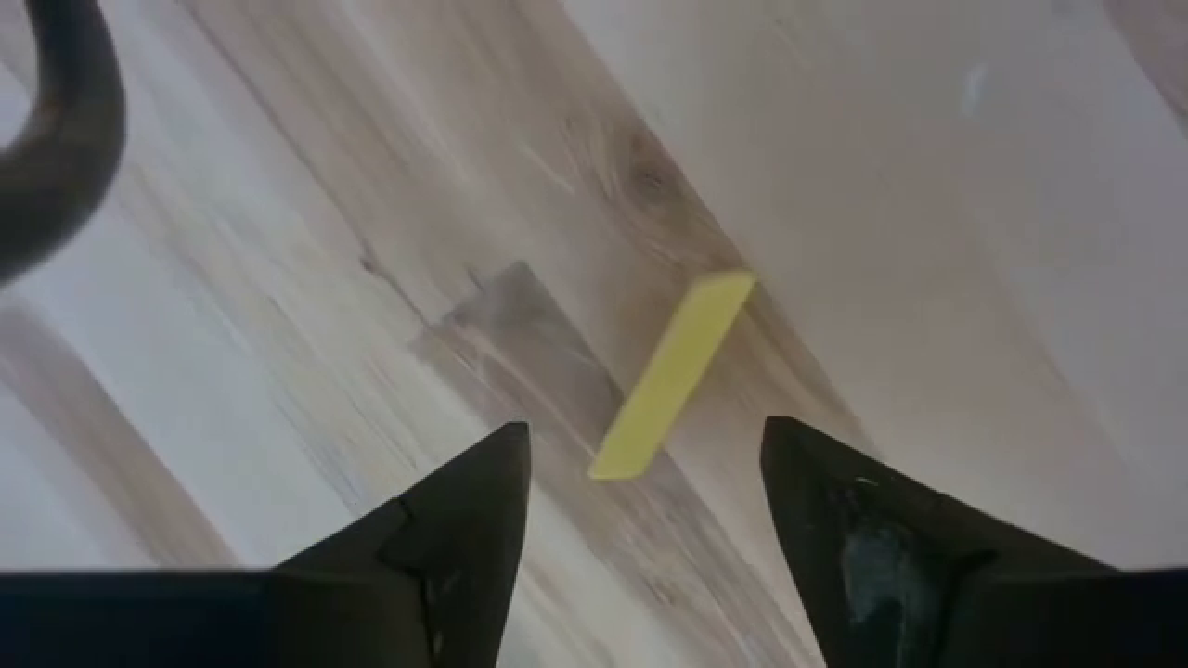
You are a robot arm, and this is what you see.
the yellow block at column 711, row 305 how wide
Approximately 12 millimetres.
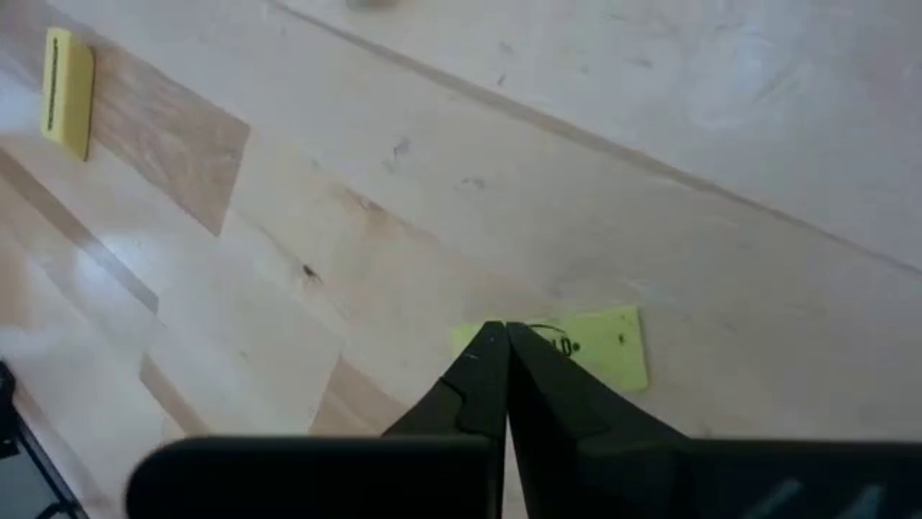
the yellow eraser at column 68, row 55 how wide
Approximately 22 millimetres.
